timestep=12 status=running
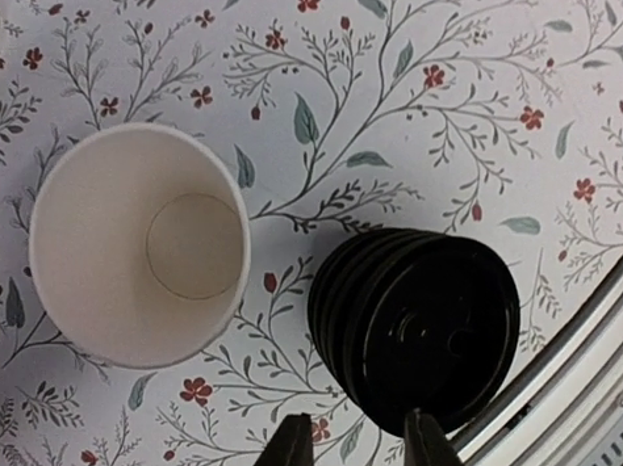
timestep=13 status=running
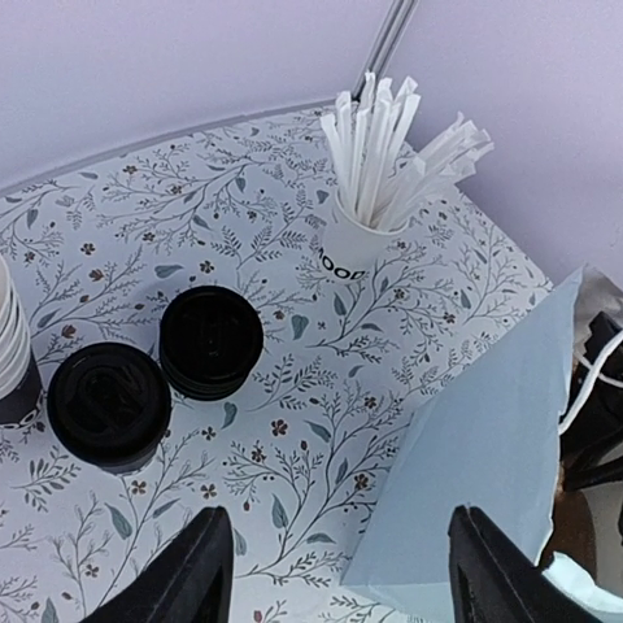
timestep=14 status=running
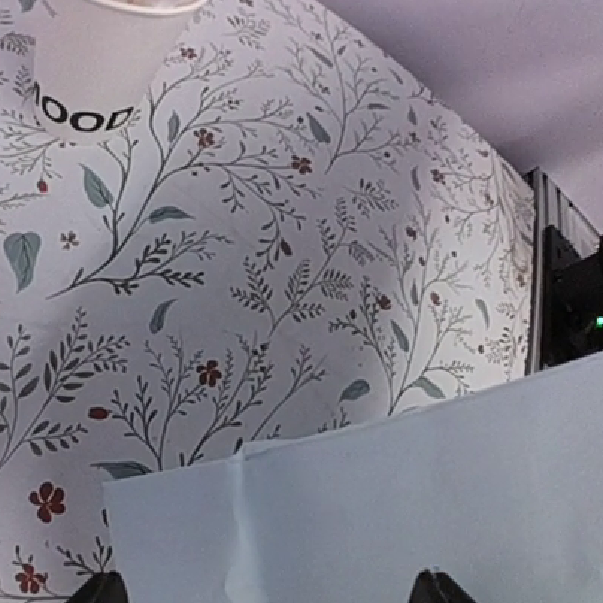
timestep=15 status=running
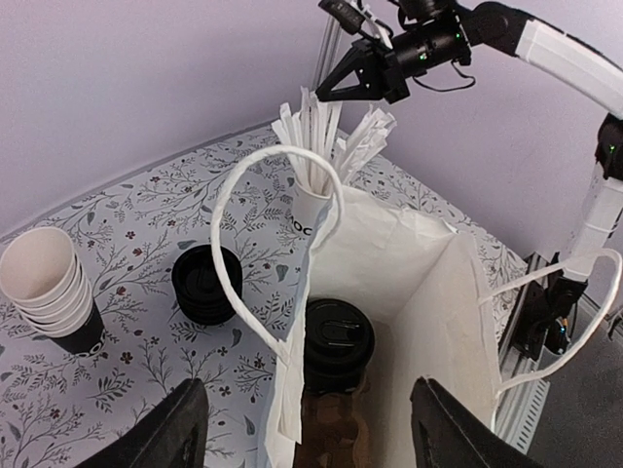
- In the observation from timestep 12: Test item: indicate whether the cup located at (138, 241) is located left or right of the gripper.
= left
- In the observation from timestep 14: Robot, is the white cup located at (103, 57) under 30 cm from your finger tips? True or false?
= true
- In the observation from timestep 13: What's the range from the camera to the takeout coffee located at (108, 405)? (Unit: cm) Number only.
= 25.4
